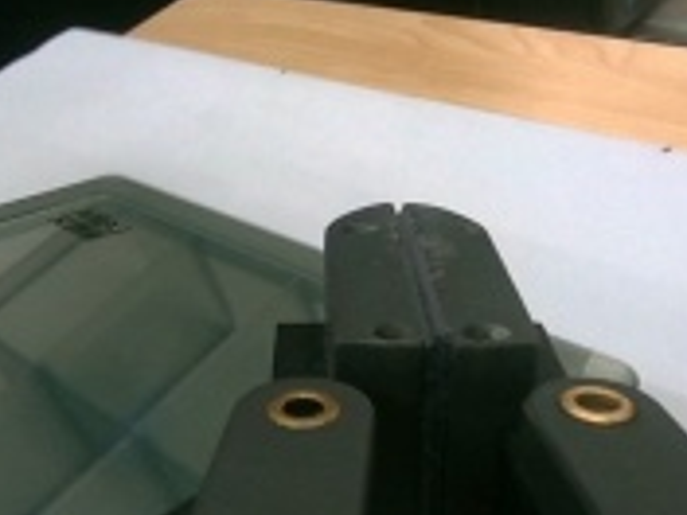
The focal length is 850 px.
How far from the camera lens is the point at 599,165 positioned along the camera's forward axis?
312mm

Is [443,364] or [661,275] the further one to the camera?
[661,275]

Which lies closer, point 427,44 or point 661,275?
point 661,275

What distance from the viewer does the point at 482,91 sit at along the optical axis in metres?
0.411

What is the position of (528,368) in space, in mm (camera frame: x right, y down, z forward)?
(19, 11, 85)

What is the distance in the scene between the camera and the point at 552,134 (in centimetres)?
33.4

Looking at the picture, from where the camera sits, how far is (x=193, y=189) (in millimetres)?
367

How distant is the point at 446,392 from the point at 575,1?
1.518m

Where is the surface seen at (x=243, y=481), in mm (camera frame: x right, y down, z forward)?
(-8, 17, 64)

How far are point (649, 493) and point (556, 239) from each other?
0.756ft

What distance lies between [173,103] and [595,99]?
20.5cm

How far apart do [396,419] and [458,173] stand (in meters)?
0.252

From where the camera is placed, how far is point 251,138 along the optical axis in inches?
15.25

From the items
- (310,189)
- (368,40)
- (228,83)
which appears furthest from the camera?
(368,40)

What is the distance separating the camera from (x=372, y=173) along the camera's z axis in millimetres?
344

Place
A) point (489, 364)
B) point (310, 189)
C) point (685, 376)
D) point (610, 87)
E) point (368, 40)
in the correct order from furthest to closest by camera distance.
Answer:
1. point (368, 40)
2. point (610, 87)
3. point (310, 189)
4. point (685, 376)
5. point (489, 364)

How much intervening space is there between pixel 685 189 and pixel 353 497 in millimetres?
259

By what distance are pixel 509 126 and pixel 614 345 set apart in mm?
125

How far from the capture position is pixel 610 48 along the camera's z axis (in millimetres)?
412

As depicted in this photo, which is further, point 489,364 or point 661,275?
point 661,275

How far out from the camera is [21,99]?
0.485 meters

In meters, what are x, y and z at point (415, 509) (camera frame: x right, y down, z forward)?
(0.008, 0.027, 0.088)

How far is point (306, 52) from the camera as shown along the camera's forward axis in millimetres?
487
